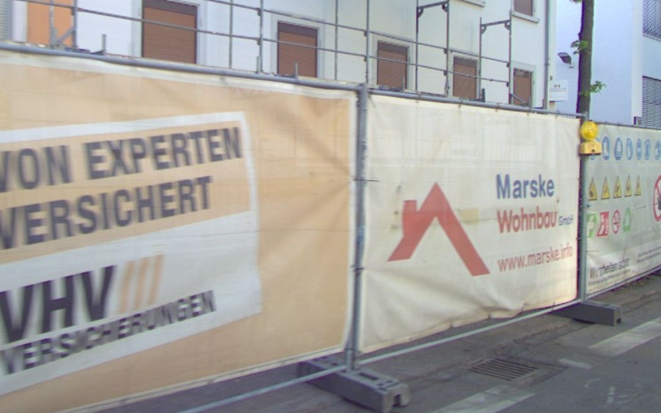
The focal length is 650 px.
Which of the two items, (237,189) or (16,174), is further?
(237,189)

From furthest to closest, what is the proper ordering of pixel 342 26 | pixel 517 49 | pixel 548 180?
pixel 517 49, pixel 342 26, pixel 548 180

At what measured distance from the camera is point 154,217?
316 cm

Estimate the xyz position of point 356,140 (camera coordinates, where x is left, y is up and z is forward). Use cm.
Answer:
(-16, 42, 433)

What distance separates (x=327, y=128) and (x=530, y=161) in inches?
101

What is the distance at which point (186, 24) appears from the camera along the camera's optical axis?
8.61 meters

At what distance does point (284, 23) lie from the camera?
1148 centimetres

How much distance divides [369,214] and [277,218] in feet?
2.94

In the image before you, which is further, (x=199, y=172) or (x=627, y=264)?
(x=627, y=264)

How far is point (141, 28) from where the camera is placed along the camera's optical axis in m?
9.31

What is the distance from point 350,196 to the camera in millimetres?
4313

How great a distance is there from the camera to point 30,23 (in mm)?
8067

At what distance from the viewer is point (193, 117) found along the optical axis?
333 cm

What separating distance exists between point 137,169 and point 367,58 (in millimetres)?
10689

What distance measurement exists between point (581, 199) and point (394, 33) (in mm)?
6171

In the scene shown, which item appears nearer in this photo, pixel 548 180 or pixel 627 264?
pixel 548 180

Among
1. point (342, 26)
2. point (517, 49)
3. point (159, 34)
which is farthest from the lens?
point (517, 49)

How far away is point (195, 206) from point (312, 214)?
0.96m

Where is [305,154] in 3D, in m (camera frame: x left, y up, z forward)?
(0.16, 0.31, 3.98)

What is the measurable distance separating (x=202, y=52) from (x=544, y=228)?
20.2 feet

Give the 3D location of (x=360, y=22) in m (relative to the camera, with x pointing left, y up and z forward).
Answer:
(-0.59, 3.54, 12.97)

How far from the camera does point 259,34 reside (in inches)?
437

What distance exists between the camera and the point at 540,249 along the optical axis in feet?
20.3
